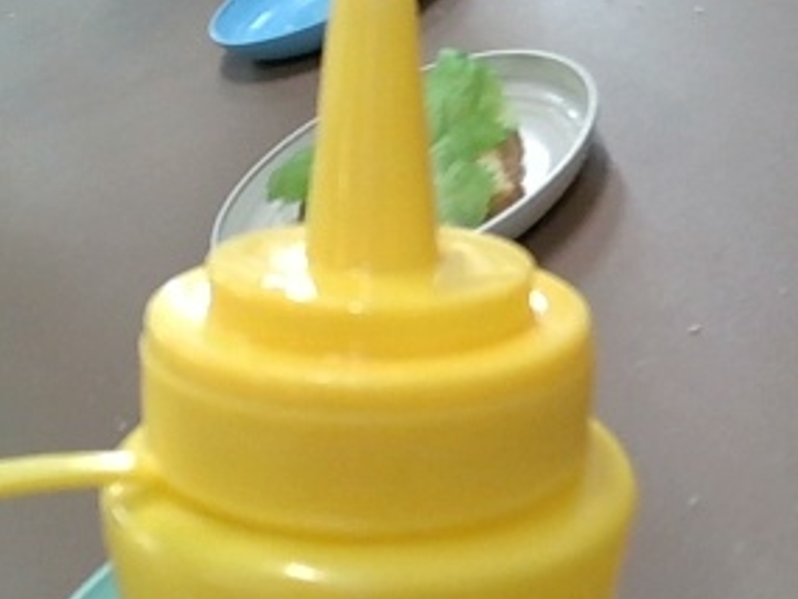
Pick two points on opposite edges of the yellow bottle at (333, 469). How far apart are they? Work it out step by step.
Physical span ≈ 3.7 cm
Endpoints: (136, 433), (626, 524)
Span in pixels = √((626 - 136)² + (524 - 433)²) = 498 px
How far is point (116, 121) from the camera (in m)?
0.809
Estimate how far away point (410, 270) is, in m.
0.081
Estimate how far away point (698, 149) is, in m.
0.479
